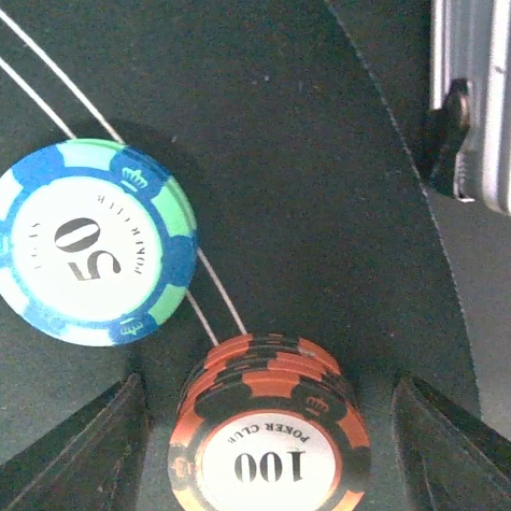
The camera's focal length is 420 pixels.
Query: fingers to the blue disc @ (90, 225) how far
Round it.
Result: 5 centimeters.
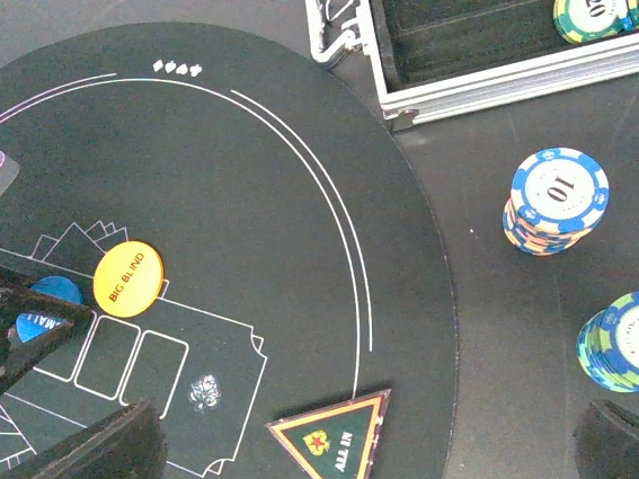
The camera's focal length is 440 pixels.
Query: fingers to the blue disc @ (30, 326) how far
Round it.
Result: 26 centimeters.
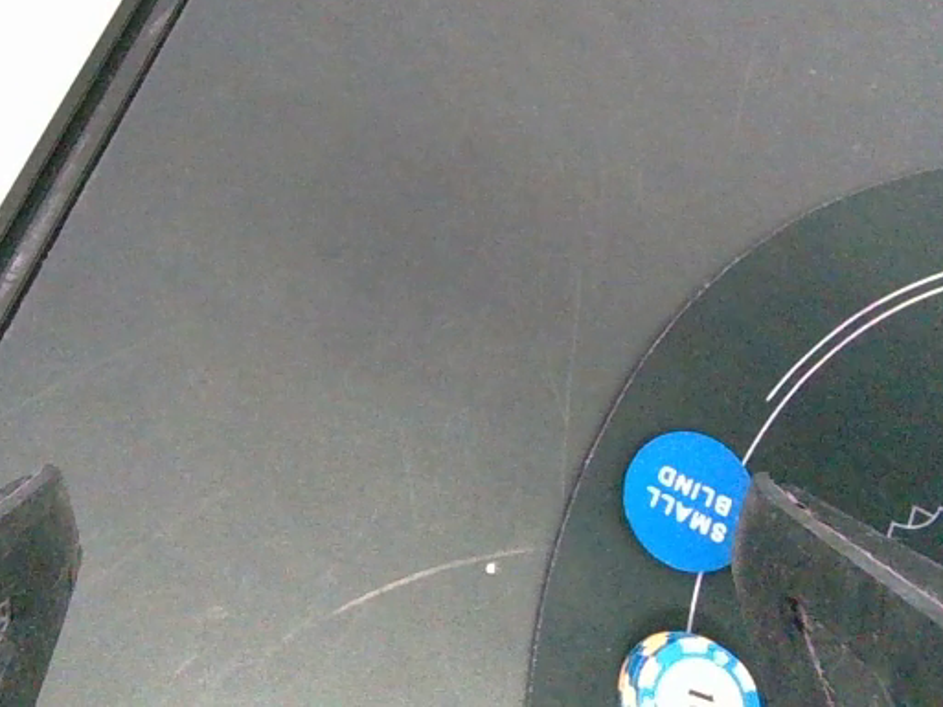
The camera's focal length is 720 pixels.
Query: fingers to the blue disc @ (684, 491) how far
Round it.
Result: 20 centimeters.
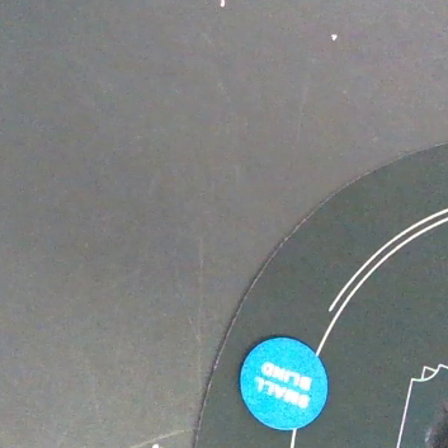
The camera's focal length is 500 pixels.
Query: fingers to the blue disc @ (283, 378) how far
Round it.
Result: 18 centimeters.
